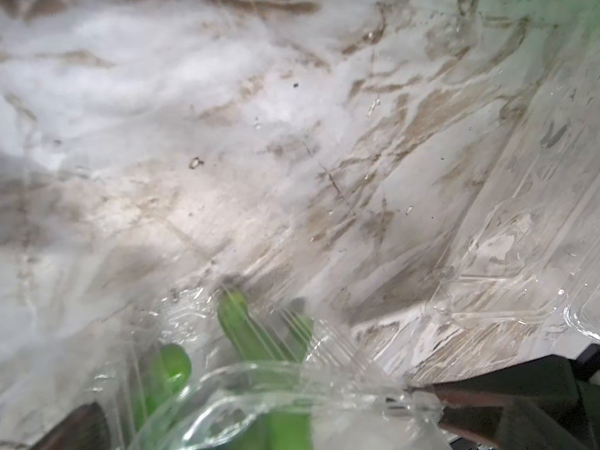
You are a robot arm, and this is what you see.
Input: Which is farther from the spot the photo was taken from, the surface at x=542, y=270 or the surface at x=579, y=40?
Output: the surface at x=542, y=270
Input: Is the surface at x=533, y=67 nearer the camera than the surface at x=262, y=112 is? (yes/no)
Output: no
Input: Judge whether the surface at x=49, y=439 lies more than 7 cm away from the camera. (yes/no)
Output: yes
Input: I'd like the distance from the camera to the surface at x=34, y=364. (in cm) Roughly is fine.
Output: ~13 cm
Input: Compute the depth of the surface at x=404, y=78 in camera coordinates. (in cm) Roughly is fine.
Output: ~13 cm
